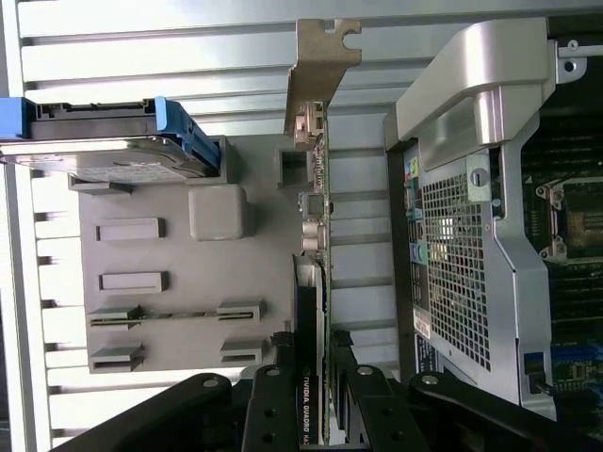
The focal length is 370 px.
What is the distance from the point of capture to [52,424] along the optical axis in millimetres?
340

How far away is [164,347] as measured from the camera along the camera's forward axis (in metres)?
0.331

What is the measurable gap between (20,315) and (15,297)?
0.018 metres

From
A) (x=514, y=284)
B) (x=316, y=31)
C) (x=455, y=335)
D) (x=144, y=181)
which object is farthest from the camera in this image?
(x=144, y=181)

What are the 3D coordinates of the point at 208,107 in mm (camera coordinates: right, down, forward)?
(-84, -112, 338)

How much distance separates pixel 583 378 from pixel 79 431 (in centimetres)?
46.2

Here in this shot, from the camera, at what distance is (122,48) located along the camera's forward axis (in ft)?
1.104

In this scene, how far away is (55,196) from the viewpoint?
33.7cm

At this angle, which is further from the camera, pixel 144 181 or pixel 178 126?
pixel 144 181

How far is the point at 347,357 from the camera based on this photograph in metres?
0.128

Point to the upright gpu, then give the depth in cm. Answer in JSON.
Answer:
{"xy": [317, 235], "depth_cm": 15.4}

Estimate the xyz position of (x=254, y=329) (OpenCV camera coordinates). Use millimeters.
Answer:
(-41, 88, 333)

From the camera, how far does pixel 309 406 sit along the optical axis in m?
0.140

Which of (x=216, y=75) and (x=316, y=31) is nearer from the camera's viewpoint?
(x=316, y=31)

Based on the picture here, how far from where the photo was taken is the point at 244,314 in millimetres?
309

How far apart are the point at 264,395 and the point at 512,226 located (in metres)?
0.156

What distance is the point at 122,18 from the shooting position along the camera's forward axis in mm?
336

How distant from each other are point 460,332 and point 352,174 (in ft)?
0.543
